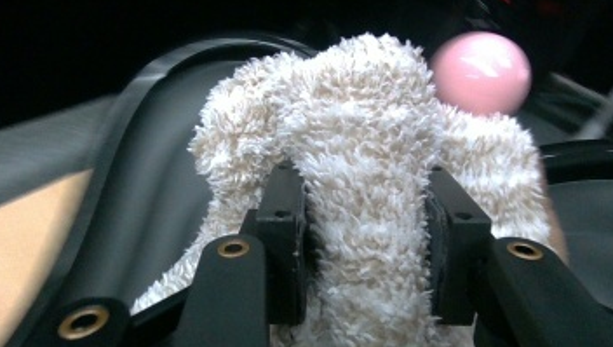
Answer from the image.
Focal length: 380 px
Query: In three-dimensional space, how far apart are the cloth at 357,180 and the spot at pixel 390,323? [cm] Answer in JSON.
Result: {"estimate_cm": 3.5}
Query: Quick one: the spot at pixel 410,61 or the spot at pixel 378,267, which is farther out from the camera? Answer in JSON.
Result: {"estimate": "spot at pixel 410,61"}
Query: What depth does the camera see the cloth at 357,180 at? [cm] Answer in JSON.
Result: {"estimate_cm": 9.8}
Query: So how far away from us is the spot at pixel 507,340 in this picture? [cm] Answer in JSON.
Result: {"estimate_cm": 6.7}
